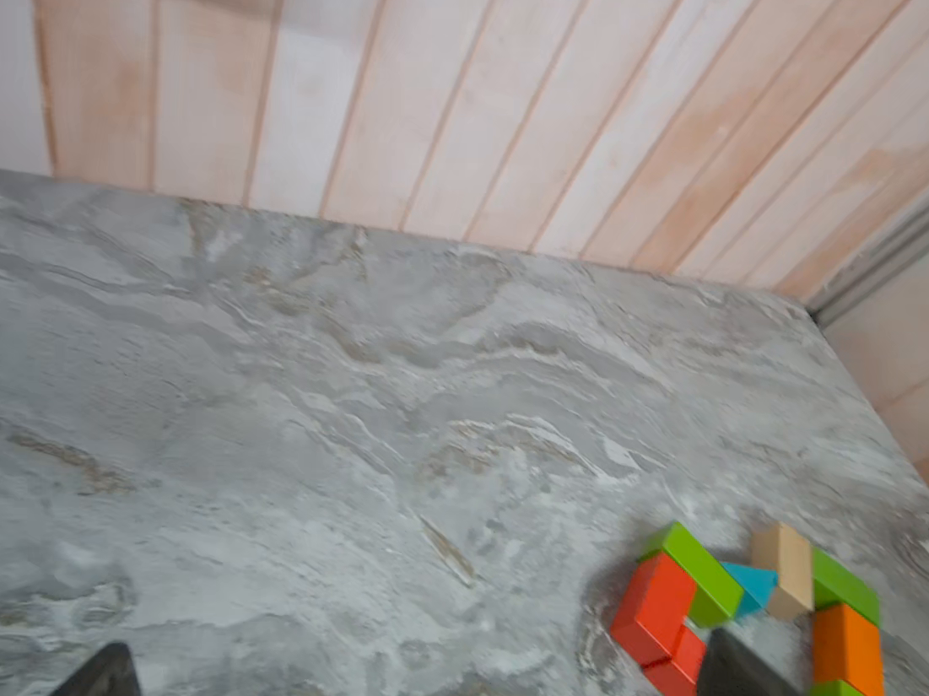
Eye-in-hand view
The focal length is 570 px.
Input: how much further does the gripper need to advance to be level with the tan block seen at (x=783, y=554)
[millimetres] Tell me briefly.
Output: Approx. 249 mm.
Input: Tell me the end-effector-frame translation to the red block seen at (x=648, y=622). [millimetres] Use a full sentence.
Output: Shift 143 mm to the right, 219 mm down and 176 mm forward.
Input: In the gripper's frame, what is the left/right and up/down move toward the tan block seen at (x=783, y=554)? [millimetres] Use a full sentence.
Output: It's 277 mm to the right and 243 mm down in the gripper's frame.
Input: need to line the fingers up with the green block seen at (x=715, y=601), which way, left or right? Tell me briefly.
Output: Should be right.
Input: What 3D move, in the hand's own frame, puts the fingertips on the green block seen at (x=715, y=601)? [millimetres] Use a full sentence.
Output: Move 200 mm to the right, 231 mm down and 201 mm forward.
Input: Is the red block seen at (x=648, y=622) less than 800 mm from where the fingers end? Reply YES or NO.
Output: YES
